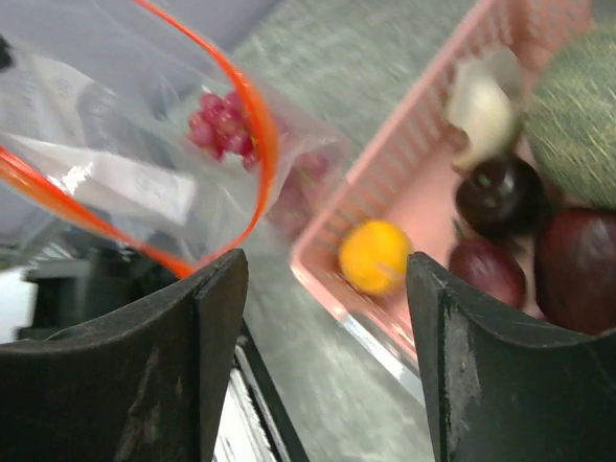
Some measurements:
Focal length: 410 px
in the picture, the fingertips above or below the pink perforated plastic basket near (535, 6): Below
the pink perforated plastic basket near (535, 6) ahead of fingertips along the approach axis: 24.8 centimetres
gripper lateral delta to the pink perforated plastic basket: Right by 15.6 centimetres
